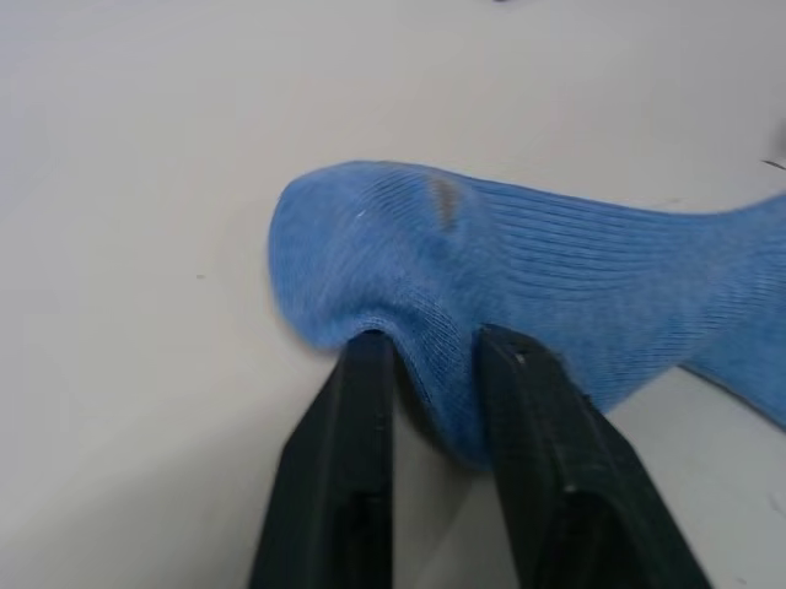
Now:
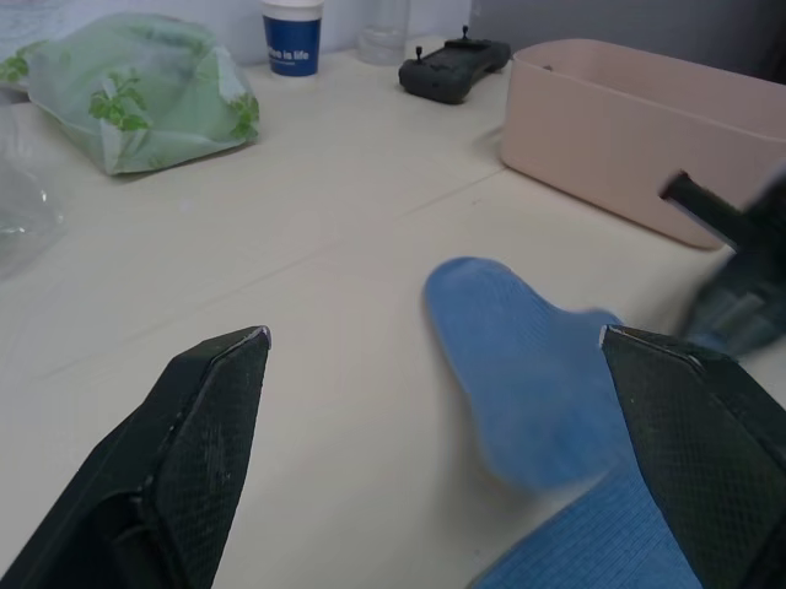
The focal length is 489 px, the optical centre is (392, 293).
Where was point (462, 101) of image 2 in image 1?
out of view
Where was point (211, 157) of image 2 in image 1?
out of view
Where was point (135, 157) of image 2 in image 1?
out of view
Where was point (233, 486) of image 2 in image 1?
on the gripper
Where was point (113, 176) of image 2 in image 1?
out of view
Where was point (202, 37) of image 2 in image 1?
out of view
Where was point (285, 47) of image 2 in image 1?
out of view
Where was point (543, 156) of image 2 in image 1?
out of view
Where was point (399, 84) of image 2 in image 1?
out of view
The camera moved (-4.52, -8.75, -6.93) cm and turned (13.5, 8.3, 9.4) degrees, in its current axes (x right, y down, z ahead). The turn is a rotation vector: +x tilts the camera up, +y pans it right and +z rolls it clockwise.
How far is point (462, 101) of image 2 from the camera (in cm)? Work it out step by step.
Match in image 1: out of view, so can't triangulate
Depth by eye: about 62.3 cm
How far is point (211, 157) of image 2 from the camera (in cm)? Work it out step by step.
Match in image 1: out of view, so can't triangulate
Depth by eye: about 44.7 cm
